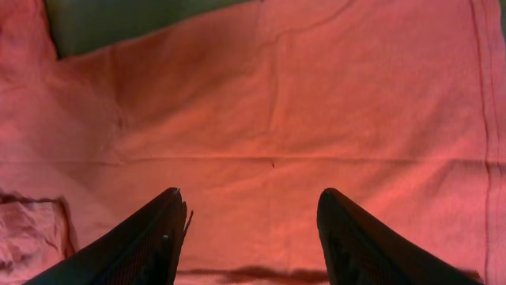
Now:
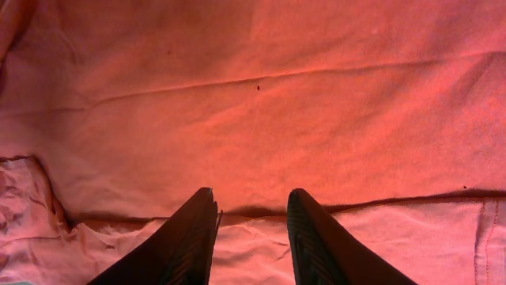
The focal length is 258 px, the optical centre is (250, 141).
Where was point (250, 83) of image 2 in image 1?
[266, 161]
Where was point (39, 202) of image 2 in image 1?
[53, 244]
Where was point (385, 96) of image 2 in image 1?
[375, 183]
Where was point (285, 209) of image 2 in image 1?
[287, 271]
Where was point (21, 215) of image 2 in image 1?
[30, 256]
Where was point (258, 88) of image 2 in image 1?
[273, 165]
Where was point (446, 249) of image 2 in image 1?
out of view
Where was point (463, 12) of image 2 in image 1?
[430, 129]
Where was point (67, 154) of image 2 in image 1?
[93, 202]
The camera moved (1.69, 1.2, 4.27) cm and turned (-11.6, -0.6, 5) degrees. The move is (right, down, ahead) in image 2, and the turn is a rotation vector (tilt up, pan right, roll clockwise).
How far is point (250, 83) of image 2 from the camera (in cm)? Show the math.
In image 1: (266, 161)
Lens distortion: small
Corrected for the turn = (266, 161) rotated by (11.6, 0.6, -5) degrees = (268, 107)
Parallax in y = 107 - 83 = 24 px
Pixels from centre = 107 - 141 = -34 px
Depth = (focal length * move down - pixels from centre * move ahead) / parallax = (258 * 1.2 - (-34) * 4.27) / 24 = (309.6 - (-145.18)) / 24 = 454.78 / 24 = 18.9 cm
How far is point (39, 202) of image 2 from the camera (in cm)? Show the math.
In image 1: (53, 244)
Lens distortion: small
Corrected for the turn = (53, 244) rotated by (11.6, 0.6, -5) degrees = (76, 202)
Parallax in x = 76 - 39 = 37 px
Pixels from centre = 76 - 250 = -174 px
Depth = (focal length * move right - pixels from centre * move ahead) / parallax = (258 * 1.69 - (-174) * 4.27) / 37 = (436.02 - (-742.98)) / 37 = 1179 / 37 = 31.9 cm
